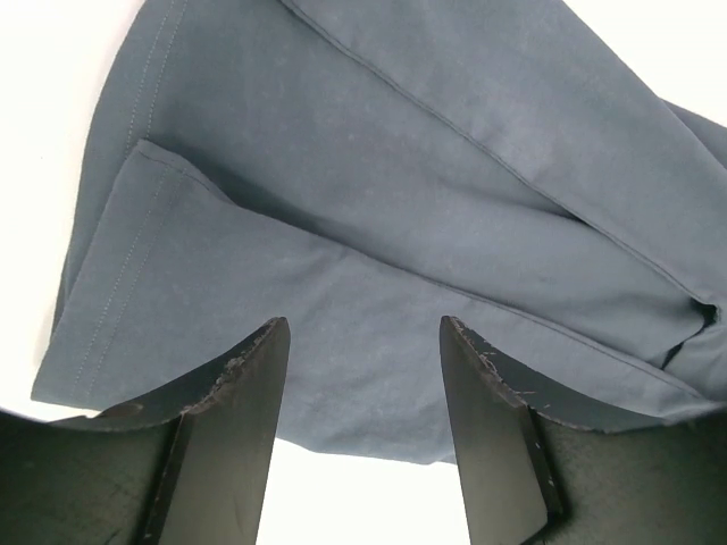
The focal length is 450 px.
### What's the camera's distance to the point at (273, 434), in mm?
128 millimeters

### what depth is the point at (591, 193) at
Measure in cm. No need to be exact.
25 centimeters

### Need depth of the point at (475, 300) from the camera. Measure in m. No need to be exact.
0.24 meters

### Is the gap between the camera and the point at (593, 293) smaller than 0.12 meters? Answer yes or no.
No

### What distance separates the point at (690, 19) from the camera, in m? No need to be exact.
0.25 meters

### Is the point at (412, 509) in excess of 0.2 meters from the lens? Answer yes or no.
Yes

